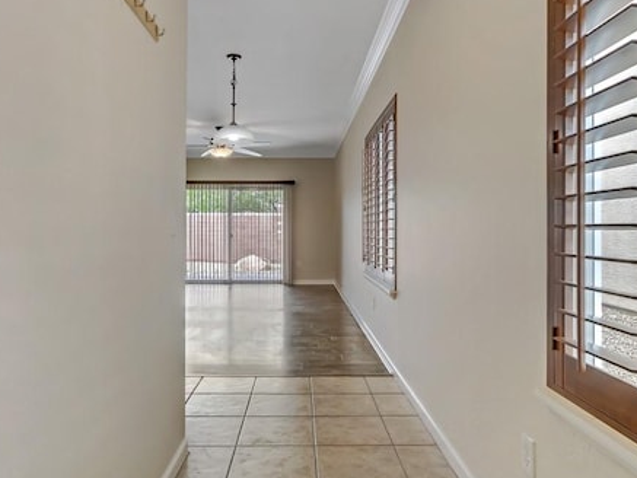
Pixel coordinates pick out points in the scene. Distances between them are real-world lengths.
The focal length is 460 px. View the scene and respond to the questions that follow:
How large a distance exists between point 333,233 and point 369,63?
5510 mm

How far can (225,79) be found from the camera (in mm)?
4809

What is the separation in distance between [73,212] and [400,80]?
2.79 meters

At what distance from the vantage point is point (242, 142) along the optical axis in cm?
587

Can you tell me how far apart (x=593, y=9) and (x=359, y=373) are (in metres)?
2.96

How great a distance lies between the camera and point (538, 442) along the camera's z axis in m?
1.45

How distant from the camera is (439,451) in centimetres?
236

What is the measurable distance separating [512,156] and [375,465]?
1.54m

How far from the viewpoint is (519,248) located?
158cm

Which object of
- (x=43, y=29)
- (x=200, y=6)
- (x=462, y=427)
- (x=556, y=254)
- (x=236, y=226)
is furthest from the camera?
(x=236, y=226)

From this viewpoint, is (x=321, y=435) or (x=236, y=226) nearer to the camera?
(x=321, y=435)

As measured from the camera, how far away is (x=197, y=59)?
421cm

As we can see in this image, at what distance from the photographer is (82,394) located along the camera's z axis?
120 centimetres

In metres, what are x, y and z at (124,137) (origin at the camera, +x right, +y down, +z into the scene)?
(-0.63, -0.33, 1.46)

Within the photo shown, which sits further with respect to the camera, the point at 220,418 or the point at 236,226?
the point at 236,226

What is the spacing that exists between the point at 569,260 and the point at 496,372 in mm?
634

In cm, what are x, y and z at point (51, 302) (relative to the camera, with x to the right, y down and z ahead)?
(-61, 14, 104)

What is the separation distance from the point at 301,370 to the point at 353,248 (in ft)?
9.78

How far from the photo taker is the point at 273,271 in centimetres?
981

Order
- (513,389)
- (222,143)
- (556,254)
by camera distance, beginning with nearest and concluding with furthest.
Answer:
(556,254) → (513,389) → (222,143)

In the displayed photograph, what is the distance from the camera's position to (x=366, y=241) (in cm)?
527

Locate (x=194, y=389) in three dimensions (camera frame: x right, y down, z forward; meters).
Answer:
(-0.87, 1.05, 3.20)
